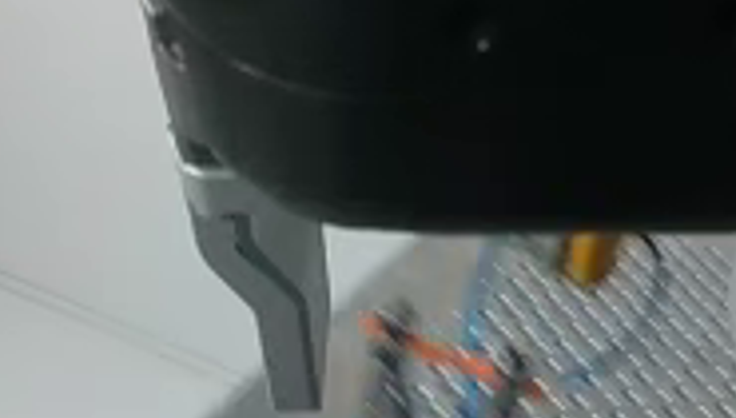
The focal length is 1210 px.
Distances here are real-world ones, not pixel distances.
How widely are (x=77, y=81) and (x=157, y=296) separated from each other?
0.30 m

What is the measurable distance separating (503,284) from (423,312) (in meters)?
0.06

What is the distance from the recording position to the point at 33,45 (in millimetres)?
1561

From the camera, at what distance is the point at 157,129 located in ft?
5.02

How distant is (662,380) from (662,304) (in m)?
0.07

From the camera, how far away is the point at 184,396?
1.59 meters

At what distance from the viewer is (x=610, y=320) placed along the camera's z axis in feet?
1.96

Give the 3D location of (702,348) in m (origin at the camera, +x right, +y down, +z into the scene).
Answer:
(0.165, 0.069, 0.587)

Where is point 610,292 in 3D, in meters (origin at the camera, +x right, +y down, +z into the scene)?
(0.126, 0.043, 0.620)

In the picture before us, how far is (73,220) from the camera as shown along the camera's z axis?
1648 millimetres

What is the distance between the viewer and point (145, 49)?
58.75 inches

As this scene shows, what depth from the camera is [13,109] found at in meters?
1.62

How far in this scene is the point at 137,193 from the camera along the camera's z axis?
1584 mm

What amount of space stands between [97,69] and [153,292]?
0.30 meters

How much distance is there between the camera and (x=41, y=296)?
172.7 centimetres

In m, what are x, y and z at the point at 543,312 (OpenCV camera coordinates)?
(0.087, 0.051, 0.594)
